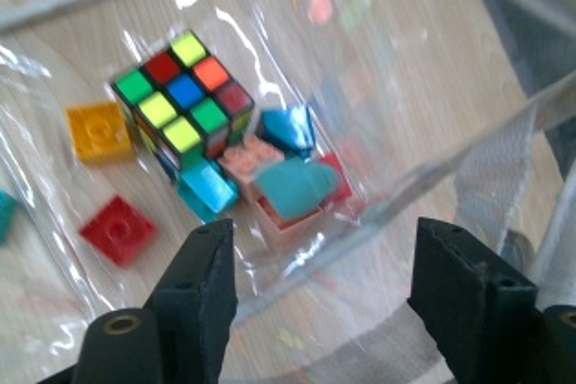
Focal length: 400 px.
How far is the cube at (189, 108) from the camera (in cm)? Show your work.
True size ≈ 6.3 cm
Endpoints: (154, 55), (219, 153)
Size in the image = sqrt((219 - 154)^2 + (153 - 55)^2) = 118 px
Depth = focal length * true size / size in the image = 400 * 6.3 / 118 = 21.4 cm
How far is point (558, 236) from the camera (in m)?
0.073
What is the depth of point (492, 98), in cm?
34.0
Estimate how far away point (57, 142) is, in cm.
25.2
